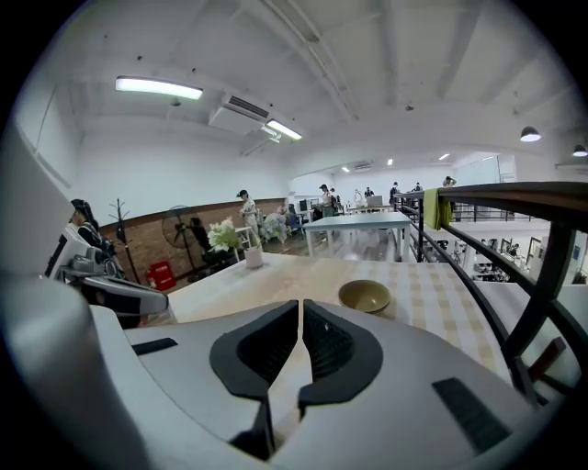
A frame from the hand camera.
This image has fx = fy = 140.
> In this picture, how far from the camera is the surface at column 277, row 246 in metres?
3.84 m
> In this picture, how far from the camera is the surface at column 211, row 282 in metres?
0.54 m
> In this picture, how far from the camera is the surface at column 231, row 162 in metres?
3.06 m
